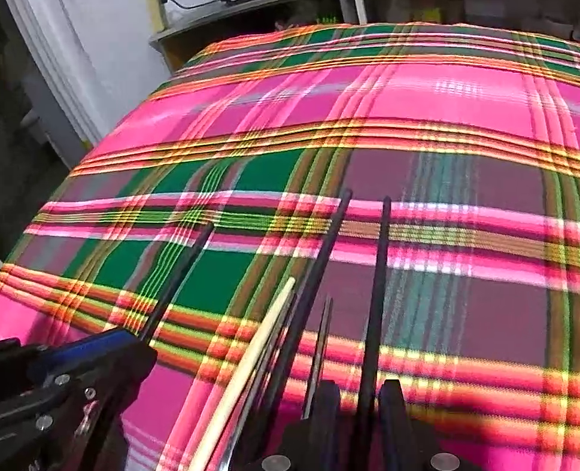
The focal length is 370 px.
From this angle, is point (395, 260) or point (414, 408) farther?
point (395, 260)

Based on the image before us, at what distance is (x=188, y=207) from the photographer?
229mm

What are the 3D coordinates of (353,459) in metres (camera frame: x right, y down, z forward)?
(0.019, 0.073, 0.104)

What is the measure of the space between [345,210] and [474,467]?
136 millimetres

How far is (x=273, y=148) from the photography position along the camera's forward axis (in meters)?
0.240

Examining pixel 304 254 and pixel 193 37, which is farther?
pixel 193 37

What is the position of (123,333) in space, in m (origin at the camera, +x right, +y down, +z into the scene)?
(-0.082, 0.043, 0.162)

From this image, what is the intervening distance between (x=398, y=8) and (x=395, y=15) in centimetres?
3.3

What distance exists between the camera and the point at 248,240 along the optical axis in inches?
7.53

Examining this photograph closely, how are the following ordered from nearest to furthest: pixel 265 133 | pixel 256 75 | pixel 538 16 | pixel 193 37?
pixel 265 133
pixel 256 75
pixel 538 16
pixel 193 37

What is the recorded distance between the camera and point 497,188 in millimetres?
160

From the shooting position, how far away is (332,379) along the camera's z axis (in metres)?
0.126

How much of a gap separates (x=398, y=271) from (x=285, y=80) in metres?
0.248

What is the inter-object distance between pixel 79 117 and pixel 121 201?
1133 millimetres

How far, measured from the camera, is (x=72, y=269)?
23.6 cm

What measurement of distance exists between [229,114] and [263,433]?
0.259 metres

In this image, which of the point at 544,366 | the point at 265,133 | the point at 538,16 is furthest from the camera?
the point at 538,16

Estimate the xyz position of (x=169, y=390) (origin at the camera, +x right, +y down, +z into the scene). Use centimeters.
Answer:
(-5.5, 6.5, 14.6)

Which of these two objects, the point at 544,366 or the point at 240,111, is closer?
the point at 544,366

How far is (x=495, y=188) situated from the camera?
161mm

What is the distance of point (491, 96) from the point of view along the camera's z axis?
0.716 feet

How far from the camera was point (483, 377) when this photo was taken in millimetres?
107

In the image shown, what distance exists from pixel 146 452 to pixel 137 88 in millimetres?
1336
